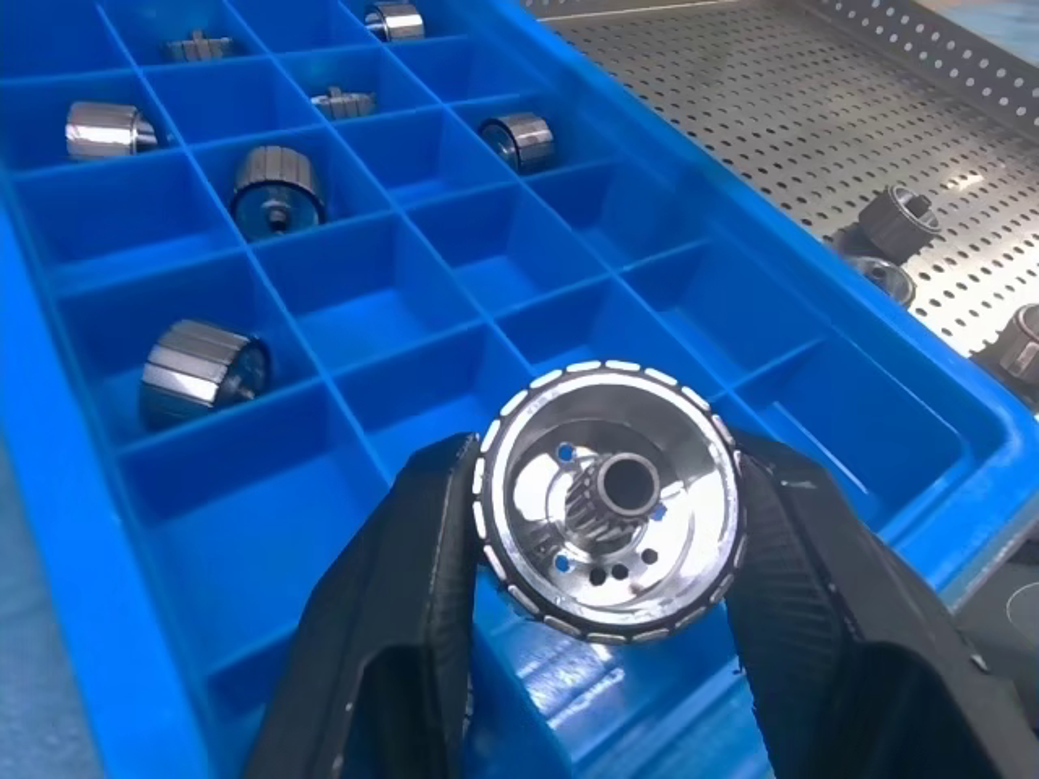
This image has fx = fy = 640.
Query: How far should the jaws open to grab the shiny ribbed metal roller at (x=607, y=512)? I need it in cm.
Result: about 3.6 cm
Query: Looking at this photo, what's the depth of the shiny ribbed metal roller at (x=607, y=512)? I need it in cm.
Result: about 8.6 cm
